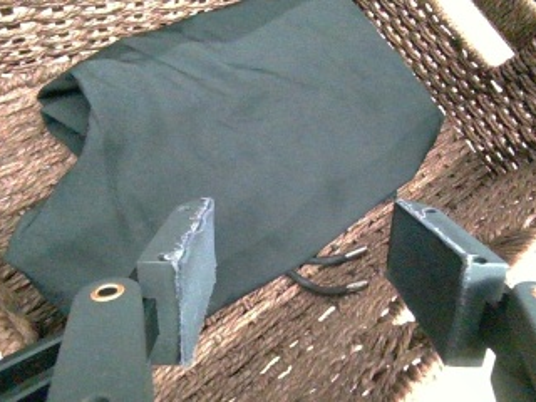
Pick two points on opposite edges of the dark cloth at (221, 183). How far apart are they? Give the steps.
Actual size ≈ 18.1 cm
Opposite edges: (138, 38), (275, 276)
Apparent size = √((275 − 138)² + (276 − 38)²) = 275 px
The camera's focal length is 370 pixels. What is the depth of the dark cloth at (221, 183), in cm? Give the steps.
Depth = focal length × actual size / apparent size = 370 × 18.1 / 275 = 24.4 cm
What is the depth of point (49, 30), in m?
0.22
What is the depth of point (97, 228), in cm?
16.5
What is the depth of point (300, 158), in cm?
23.2
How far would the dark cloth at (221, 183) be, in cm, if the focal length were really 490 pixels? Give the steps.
Depth = focal length × actual size / apparent size = 490 × 18.1 / 275 = 32.3 cm
